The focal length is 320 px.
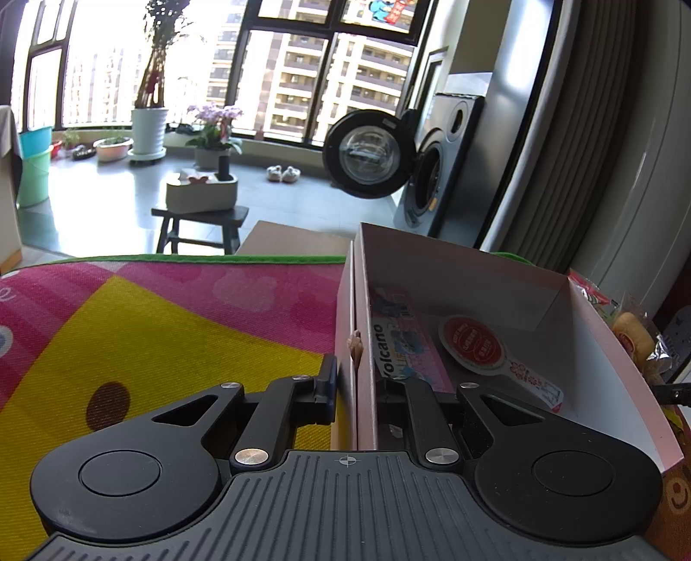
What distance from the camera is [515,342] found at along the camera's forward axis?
0.801 ft

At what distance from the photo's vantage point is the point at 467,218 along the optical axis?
1.03 meters

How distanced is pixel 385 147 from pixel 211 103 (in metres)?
1.45

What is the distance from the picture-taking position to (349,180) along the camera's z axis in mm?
1690

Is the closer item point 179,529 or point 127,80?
point 179,529

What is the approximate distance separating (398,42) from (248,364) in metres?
2.41

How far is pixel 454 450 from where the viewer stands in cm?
6.1

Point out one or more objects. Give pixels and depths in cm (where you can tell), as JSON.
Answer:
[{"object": "bright cartoon play mat", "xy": [151, 324], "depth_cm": 17.2}, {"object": "dark stool", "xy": [199, 225]}, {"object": "cardboard", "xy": [342, 346]}, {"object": "washing machine", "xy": [428, 173], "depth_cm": 146.3}, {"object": "round red-lidded cup", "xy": [475, 345], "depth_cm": 21.8}]

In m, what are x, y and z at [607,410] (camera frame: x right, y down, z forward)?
(0.176, 0.084, 0.151)

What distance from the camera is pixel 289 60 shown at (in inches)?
78.42

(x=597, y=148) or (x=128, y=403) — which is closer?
(x=128, y=403)

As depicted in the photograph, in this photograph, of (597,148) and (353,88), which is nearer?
(597,148)

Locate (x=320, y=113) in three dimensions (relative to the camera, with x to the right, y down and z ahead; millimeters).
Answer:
(-192, -1315, 2246)

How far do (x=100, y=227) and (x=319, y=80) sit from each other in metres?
1.81

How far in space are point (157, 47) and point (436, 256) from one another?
256.5 centimetres

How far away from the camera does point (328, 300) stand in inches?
9.67

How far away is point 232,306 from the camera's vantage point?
0.21 metres

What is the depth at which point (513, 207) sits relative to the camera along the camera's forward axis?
0.77 m
